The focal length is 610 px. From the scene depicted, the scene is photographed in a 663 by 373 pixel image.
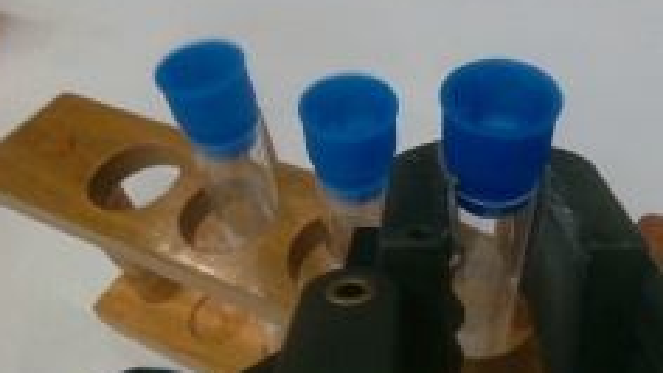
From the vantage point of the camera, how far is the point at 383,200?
0.296ft

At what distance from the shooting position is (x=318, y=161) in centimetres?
8.5

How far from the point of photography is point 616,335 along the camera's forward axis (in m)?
0.071

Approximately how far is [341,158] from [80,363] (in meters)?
0.181

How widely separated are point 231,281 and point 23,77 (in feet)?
0.901

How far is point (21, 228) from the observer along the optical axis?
27.6cm

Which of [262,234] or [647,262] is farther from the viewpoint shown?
[262,234]

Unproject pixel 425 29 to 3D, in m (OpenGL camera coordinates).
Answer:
(0.050, 0.083, -0.315)

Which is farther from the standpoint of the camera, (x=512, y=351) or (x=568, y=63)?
(x=568, y=63)

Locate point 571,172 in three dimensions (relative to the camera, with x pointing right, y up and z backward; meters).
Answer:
(0.035, 0.002, -0.085)

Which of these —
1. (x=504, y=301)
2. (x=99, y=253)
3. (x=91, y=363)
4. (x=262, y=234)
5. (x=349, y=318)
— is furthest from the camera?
(x=99, y=253)

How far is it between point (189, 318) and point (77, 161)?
7.0 cm

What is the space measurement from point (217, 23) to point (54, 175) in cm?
20.9

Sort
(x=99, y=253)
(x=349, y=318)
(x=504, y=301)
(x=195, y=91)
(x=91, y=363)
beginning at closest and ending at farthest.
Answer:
(x=349, y=318)
(x=504, y=301)
(x=195, y=91)
(x=91, y=363)
(x=99, y=253)

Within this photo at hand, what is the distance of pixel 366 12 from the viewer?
0.333 metres

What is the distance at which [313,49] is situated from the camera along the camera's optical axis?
1.051 ft

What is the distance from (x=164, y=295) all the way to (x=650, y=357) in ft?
0.583

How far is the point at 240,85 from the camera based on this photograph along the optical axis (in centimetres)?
11.2

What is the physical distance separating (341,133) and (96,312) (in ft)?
0.551

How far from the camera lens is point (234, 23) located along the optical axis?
1.144 ft

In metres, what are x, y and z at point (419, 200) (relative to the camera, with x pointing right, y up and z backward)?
(0.012, -0.002, -0.079)

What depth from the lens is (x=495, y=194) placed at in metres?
0.073
